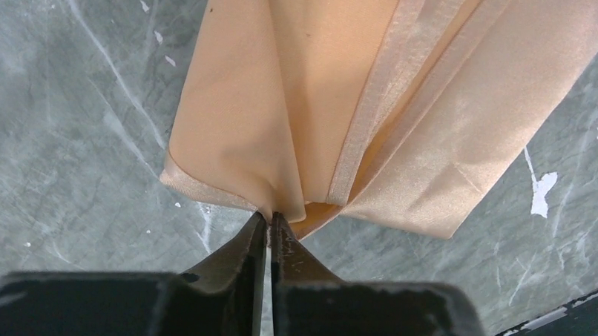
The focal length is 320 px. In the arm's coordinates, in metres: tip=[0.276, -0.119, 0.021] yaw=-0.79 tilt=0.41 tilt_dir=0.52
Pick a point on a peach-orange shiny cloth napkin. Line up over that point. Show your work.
Peach-orange shiny cloth napkin: at (365, 107)
Where the gripper would land: (268, 206)
Gap right in the image ≈ 0.041 m
Gap up in the image ≈ 0.050 m
Image right, in the arm's axes = (cos(yaw), sin(yaw)) = (cos(-0.79), sin(-0.79)) = (0.704, -0.710)
Image up, in the arm's axes = (-sin(yaw), cos(yaw)) = (0.710, 0.704)
Move = gap right × image right + gap up × image up = 0.041 × (0.704, -0.710) + 0.050 × (0.710, 0.704) = (0.064, 0.006) m
Goal = tip + move = (0.276, -0.119) + (0.064, 0.006) = (0.340, -0.113) m
Distance to move = √(0.064² + 0.006²) = 0.064 m
Already lined up (within 0.02 m)? 0.064 ≥ 0.02, so no
